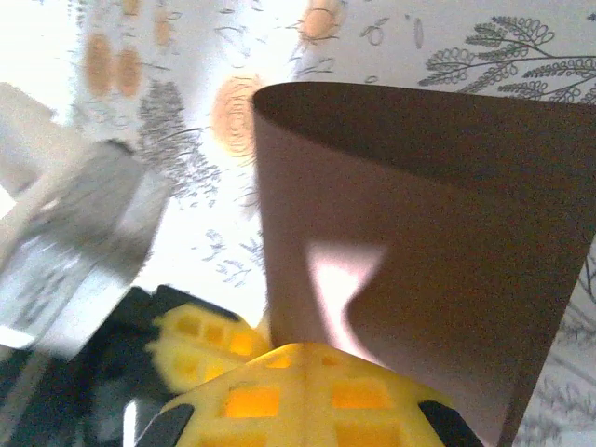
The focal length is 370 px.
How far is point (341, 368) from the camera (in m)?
0.076
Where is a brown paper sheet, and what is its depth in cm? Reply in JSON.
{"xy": [448, 168], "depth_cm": 10.2}
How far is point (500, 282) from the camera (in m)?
0.095
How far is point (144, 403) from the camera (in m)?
0.112
